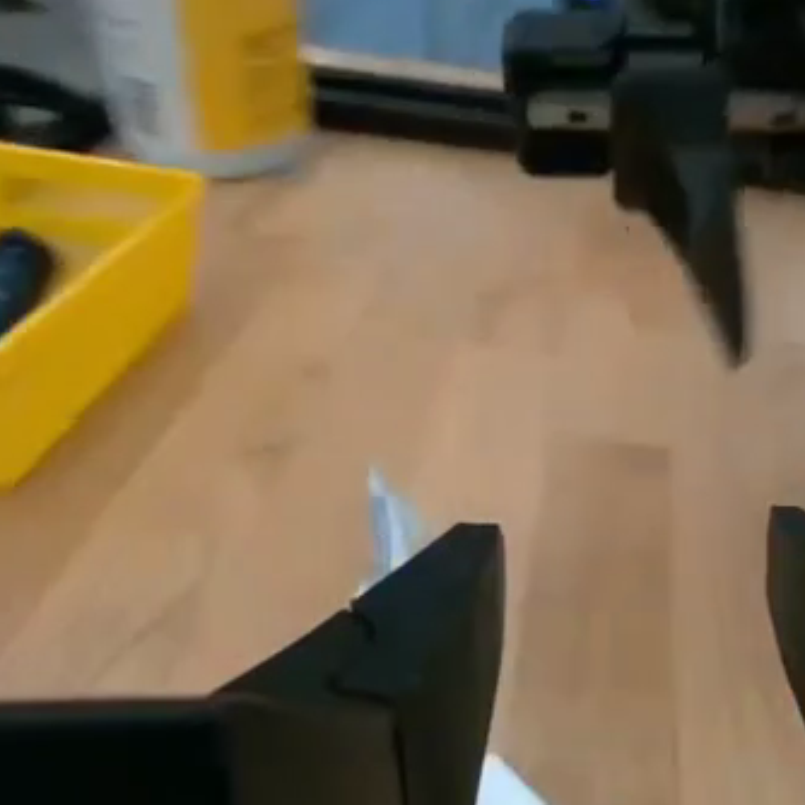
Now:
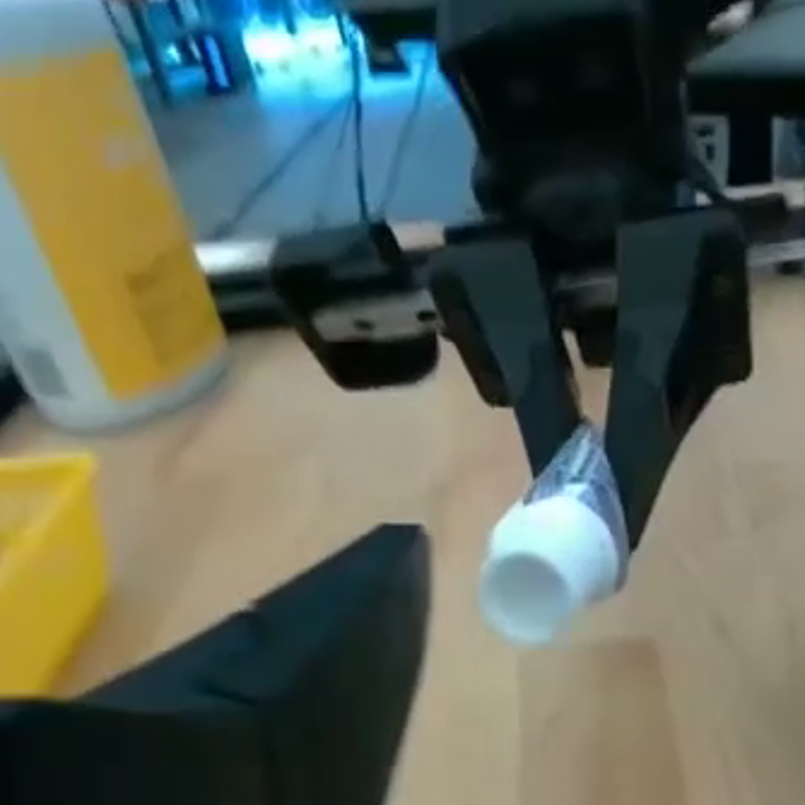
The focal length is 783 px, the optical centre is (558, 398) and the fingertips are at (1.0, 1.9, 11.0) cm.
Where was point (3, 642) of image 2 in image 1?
[98, 319]
